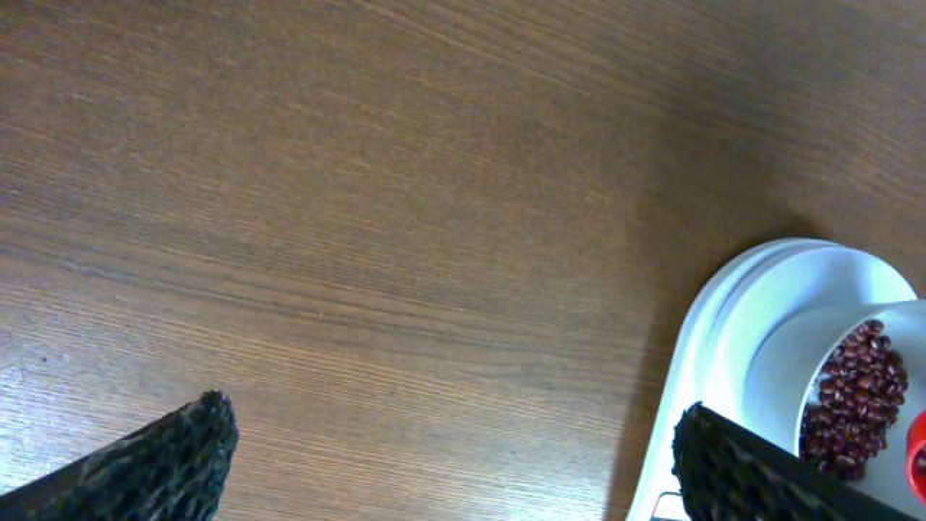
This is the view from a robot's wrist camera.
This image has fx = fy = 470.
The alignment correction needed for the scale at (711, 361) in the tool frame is 135 mm right and 88 mm down.
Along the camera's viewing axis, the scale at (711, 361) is 254 mm out.
